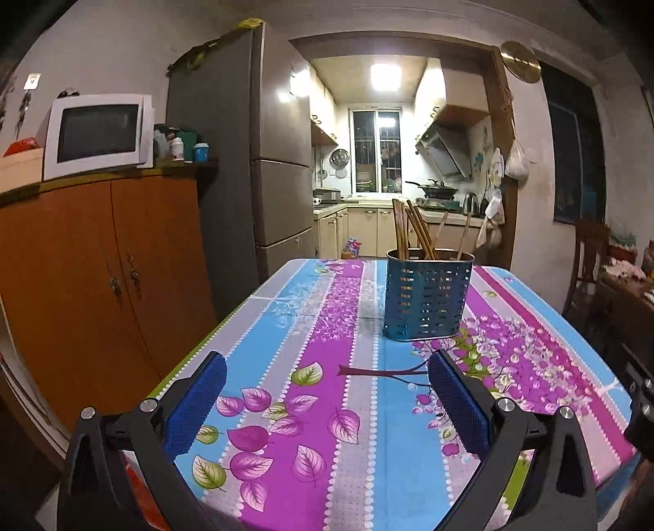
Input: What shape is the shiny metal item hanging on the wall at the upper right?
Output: It is round and flat, like a disc.
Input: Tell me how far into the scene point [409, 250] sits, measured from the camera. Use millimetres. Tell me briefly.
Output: It's about 426 mm away.
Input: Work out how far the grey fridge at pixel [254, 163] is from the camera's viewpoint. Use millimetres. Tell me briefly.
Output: It's about 887 mm away.
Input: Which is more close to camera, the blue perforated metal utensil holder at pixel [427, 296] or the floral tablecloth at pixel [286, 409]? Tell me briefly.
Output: The floral tablecloth, I think.
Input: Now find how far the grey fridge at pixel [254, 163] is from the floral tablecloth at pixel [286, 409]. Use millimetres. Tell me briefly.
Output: roughly 893 mm
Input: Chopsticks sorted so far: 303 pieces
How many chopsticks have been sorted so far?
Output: 303 pieces
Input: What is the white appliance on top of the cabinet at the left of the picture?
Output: It is a microwave oven.
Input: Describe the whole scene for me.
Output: A table with a colourful covering stands in a home, with gripper jaws reaching in from the bottom of the view. Behind it are a tall fridge and a cabinet on the left, and a wide opening leads to a small kitchen with a window. More furniture can be seen on the right.
